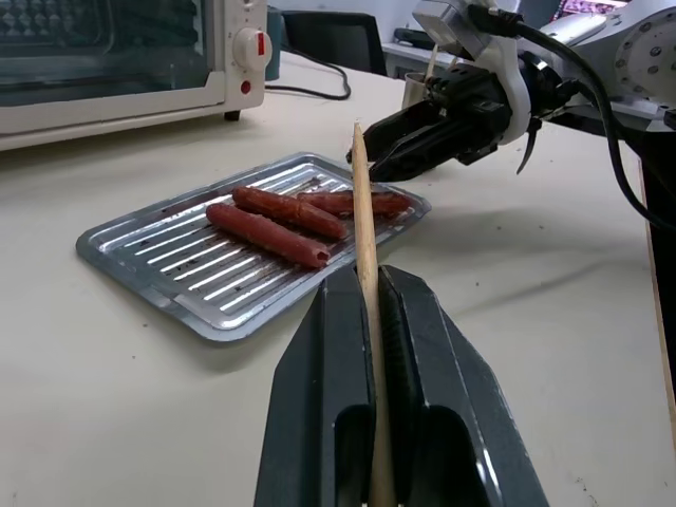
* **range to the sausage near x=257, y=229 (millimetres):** 257
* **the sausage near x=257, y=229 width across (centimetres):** 1.7
